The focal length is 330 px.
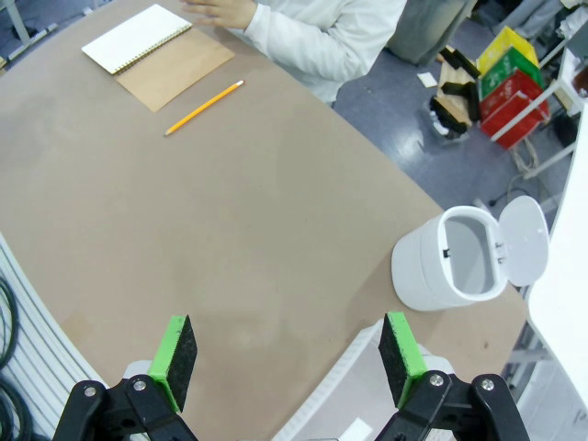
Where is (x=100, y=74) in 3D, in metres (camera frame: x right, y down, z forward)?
(-0.383, -0.307, 0.530)

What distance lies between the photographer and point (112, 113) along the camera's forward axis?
20.14 inches

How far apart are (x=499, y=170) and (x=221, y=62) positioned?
192.8cm

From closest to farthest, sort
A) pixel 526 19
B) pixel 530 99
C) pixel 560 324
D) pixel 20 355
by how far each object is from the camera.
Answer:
pixel 20 355
pixel 560 324
pixel 530 99
pixel 526 19

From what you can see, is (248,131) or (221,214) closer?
(221,214)

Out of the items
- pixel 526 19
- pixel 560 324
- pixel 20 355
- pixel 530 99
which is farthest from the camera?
pixel 526 19

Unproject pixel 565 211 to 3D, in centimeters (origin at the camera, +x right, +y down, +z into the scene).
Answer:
(73.1, -5.1, 69.2)

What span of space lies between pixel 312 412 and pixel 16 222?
0.546m

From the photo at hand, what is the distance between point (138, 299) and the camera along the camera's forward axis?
0.434 metres

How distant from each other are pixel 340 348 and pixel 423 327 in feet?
0.483

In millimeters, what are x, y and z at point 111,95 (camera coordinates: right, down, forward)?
(-341, -252, 522)

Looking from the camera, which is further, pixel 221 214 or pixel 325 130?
pixel 325 130

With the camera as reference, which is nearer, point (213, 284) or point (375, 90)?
point (213, 284)

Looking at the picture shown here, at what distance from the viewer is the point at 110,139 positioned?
496 millimetres

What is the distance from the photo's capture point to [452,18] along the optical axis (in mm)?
1510

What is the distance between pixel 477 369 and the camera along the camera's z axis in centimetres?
49.9

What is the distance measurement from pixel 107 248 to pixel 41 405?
369 mm

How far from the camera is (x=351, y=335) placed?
479 millimetres

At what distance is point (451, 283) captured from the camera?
38.7 centimetres

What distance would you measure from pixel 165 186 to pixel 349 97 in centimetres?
151.2

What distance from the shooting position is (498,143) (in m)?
1.924

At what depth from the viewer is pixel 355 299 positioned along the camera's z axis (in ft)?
1.632

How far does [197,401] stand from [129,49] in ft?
2.160
